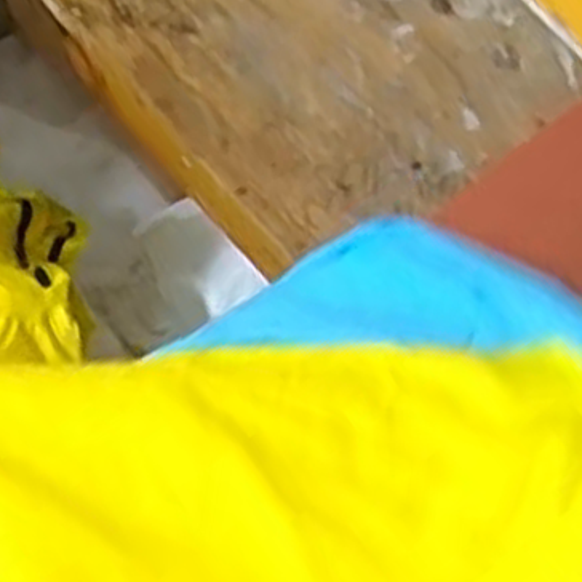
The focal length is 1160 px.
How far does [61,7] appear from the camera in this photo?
0.860 meters

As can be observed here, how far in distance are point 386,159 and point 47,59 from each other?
1.122 metres

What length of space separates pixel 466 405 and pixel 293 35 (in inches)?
15.22

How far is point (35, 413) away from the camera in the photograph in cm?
47.1

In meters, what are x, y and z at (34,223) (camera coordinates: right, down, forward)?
(-0.245, -0.065, 1.099)

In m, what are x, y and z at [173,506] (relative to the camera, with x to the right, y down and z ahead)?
(-0.051, 0.094, 0.507)

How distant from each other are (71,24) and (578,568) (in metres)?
0.538

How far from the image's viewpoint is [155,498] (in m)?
0.503

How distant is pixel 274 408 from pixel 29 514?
122 millimetres

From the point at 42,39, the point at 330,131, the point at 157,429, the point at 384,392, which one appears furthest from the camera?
the point at 42,39

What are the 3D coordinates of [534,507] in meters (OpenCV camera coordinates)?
(0.117, 0.104, 0.563)

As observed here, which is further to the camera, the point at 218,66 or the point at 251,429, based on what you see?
the point at 218,66

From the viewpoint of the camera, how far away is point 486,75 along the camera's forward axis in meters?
0.853

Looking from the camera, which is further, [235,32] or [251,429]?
[235,32]

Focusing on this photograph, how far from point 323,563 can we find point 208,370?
0.337ft

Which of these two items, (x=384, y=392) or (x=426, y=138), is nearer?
(x=384, y=392)

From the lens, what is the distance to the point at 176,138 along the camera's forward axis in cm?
83.3

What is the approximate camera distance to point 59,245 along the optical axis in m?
1.124

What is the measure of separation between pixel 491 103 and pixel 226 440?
16.64 inches

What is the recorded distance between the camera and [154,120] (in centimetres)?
83.9

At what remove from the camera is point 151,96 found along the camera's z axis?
83.4cm

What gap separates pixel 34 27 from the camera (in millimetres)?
1760

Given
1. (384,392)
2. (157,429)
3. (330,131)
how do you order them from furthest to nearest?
1. (330,131)
2. (384,392)
3. (157,429)
